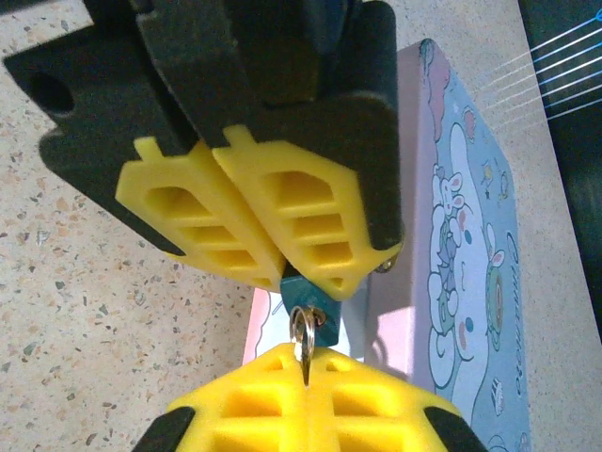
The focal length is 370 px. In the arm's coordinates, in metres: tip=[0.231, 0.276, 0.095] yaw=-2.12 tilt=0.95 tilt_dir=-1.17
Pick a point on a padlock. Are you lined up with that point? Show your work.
Padlock: at (306, 297)
Going straight down, the gripper lands at: (182, 351)
Error right in the image: about -0.003 m
Error up in the image: about 0.017 m
Image right, in the arm's axes = (cos(yaw), sin(yaw)) = (cos(-2.12), sin(-2.12)) = (-0.522, -0.853)
Image up, in the arm's axes = (-sin(yaw), cos(yaw)) = (0.853, -0.522)
Move = error right * image right + error up * image up = -0.003 * (-0.522, -0.853) + 0.017 * (0.853, -0.522) = (0.016, -0.006) m
New position = tip + move = (0.231, 0.276) + (0.016, -0.006) = (0.247, 0.270) m
Distance to move = sqrt(0.016^2 + (-0.006)^2) = 0.017 m
Lined up (within 0.02 m)? 0.017 < 0.02, so yes
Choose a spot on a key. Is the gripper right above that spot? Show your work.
Key: at (303, 350)
Going straight down, the gripper lands at: (182, 351)
Error right in the image: about -0.006 m, after correcting for the viewing angle (in raw pixels, the point is right of the landing spot)
Error up in the image: about 0.004 m
Image right, in the arm's axes = (cos(yaw), sin(yaw)) = (cos(-2.12), sin(-2.12)) = (-0.522, -0.853)
Image up, in the arm's axes = (-sin(yaw), cos(yaw)) = (0.853, -0.522)
Move = error right * image right + error up * image up = -0.006 * (-0.522, -0.853) + 0.004 * (0.853, -0.522) = (0.007, 0.003) m
New position = tip + move = (0.231, 0.276) + (0.007, 0.003) = (0.238, 0.279) m
Distance to move = sqrt(0.007^2 + 0.003^2) = 0.008 m
Lined up (within 0.02 m)? 0.008 < 0.02, so yes
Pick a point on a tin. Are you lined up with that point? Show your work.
Tin: at (461, 264)
Going straight down, the gripper lands at: (182, 351)
Error right in the image: about 0.073 m
Error up in the image: about 0.033 m
Image right, in the arm's axes = (cos(yaw), sin(yaw)) = (cos(-2.12), sin(-2.12)) = (-0.522, -0.853)
Image up, in the arm's axes = (-sin(yaw), cos(yaw)) = (0.853, -0.522)
Move = error right * image right + error up * image up = 0.073 * (-0.522, -0.853) + 0.033 * (0.853, -0.522) = (-0.010, -0.079) m
New position = tip + move = (0.231, 0.276) + (-0.010, -0.079) = (0.221, 0.197) m
Distance to move = sqrt((-0.010)^2 + (-0.079)^2) = 0.080 m
Lined up (within 0.02 m)? 0.080 >= 0.02, so no
